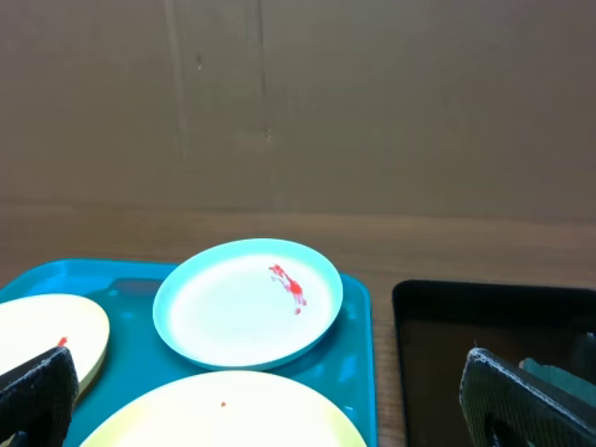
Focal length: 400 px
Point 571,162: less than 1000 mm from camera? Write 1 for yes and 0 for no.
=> 1
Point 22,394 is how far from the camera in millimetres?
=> about 70 mm
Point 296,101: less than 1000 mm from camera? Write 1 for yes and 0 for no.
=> 1
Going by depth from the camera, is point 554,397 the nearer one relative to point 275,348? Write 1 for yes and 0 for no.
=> 1
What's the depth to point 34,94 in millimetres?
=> about 663 mm
